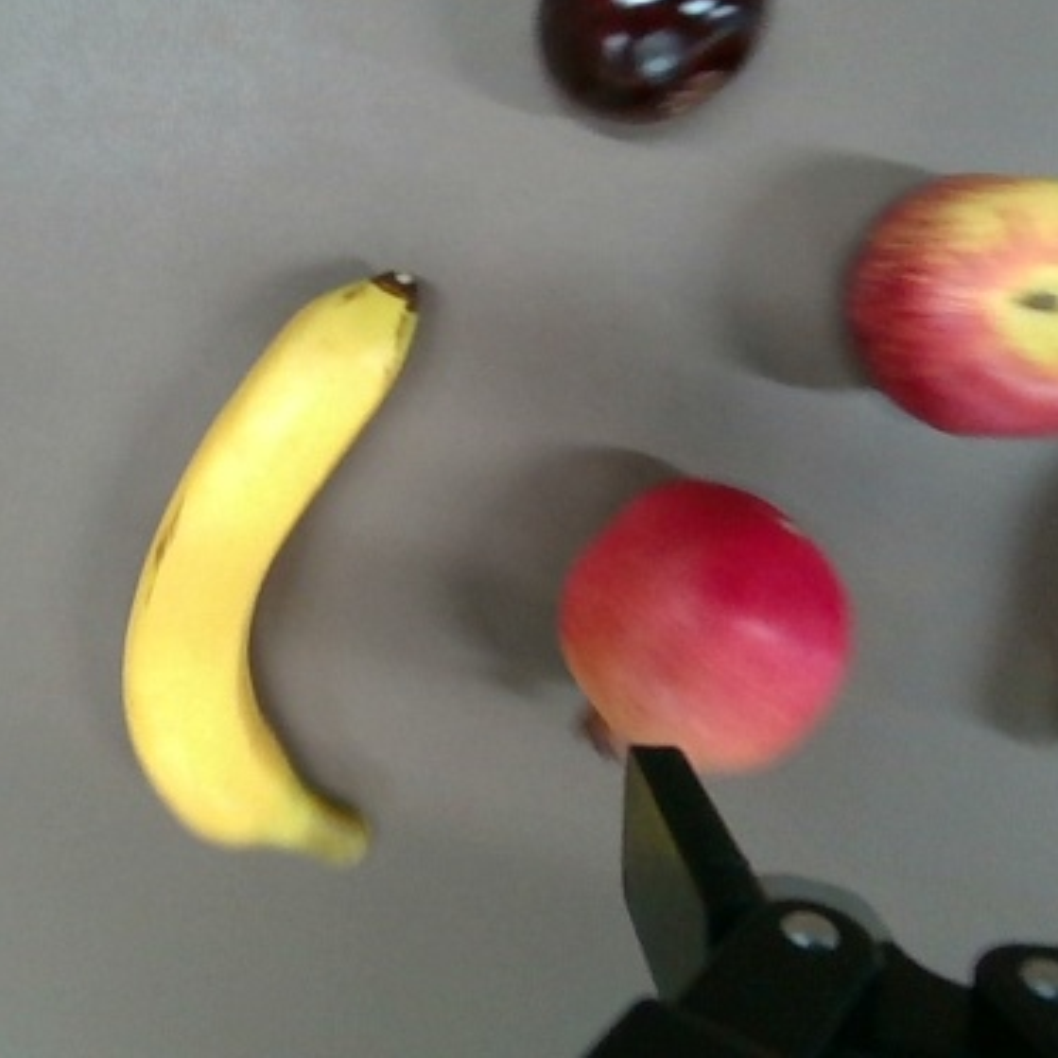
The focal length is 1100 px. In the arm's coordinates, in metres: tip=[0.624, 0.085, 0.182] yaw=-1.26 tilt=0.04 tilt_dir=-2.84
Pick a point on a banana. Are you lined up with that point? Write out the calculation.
Banana: pixel (245, 574)
Where the gripper would land: (338, 506)
Error right in the image ≈ -0.026 m
Error up in the image ≈ -0.012 m
Image right, in the arm's axes = (cos(yaw), sin(yaw)) = (cos(-1.26), sin(-1.26)) = (0.306, -0.952)
Image up, in the arm's axes = (-sin(yaw), cos(yaw)) = (0.952, 0.306)
Move = error right × image right + error up × image up = -0.026 × (0.306, -0.952) + (-0.012) × (0.952, 0.306) = (-0.019, 0.021) m
New position = tip + move = (0.624, 0.085) + (-0.019, 0.021) = (0.605, 0.106) m
Distance to move = √((-0.019)² + 0.021²) = 0.028 m
Lined up (within 0.02 m)? 0.028 ≥ 0.02, so no
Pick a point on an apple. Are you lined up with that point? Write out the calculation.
Apple: pixel (1008, 299)
Where the gripper would land: (338, 506)
Error right in the image ≈ 0.174 m
Error up in the image ≈ 0.067 m
Image right, in the arm's axes = (cos(yaw), sin(yaw)) = (cos(-1.26), sin(-1.26)) = (0.306, -0.952)
Image up, in the arm's axes = (-sin(yaw), cos(yaw)) = (0.952, 0.306)
Move = error right × image right + error up × image up = 0.174 × (0.306, -0.952) + 0.067 × (0.952, 0.306) = (0.117, -0.145) m
New position = tip + move = (0.624, 0.085) + (0.117, -0.145) = (0.741, -0.060) m
Distance to move = √(0.117² + (-0.145)²) = 0.186 m
Lined up (within 0.02 m)? 0.186 ≥ 0.02, so no
